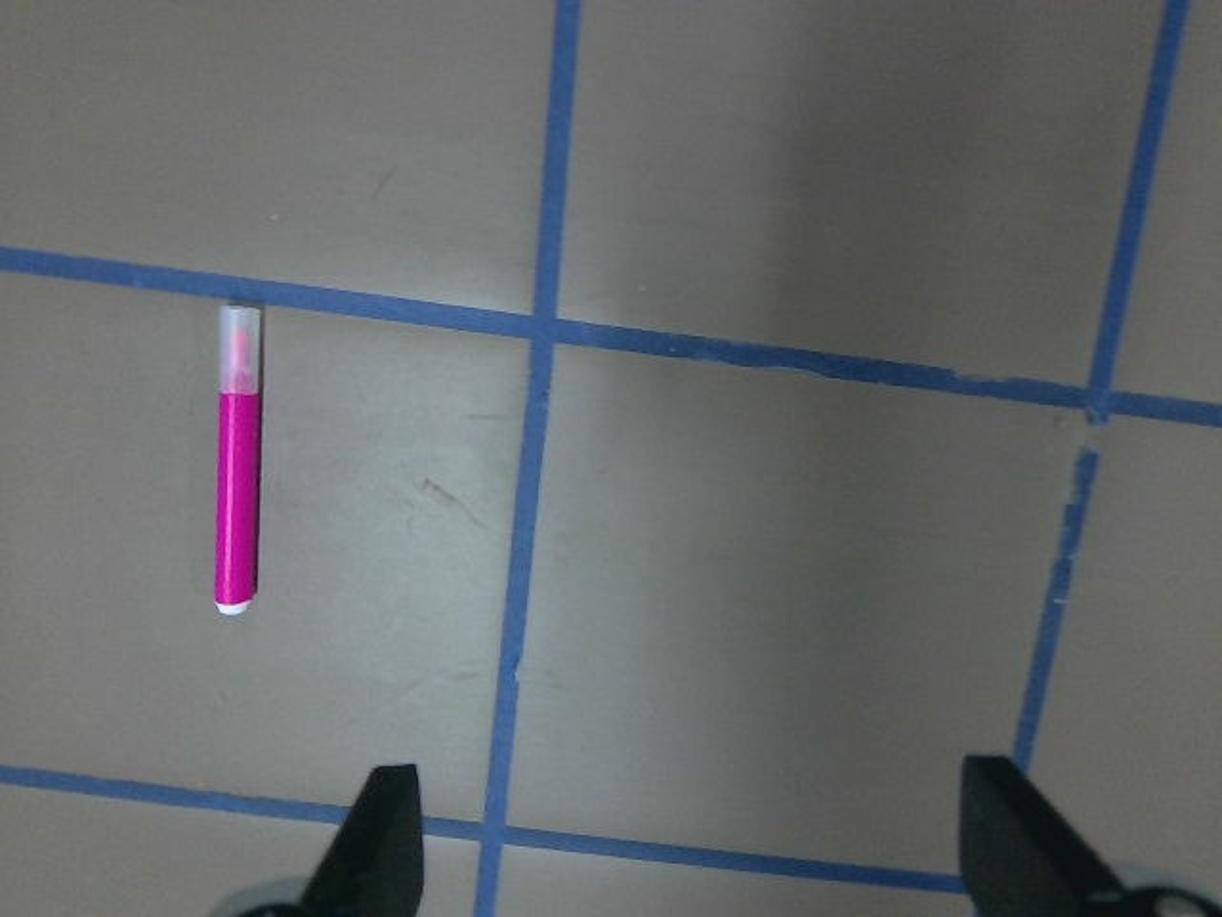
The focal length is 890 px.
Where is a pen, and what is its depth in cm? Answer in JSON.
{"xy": [235, 478], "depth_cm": 38.2}
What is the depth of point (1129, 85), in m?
0.358
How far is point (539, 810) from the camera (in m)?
0.425
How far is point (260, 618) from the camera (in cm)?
40.4
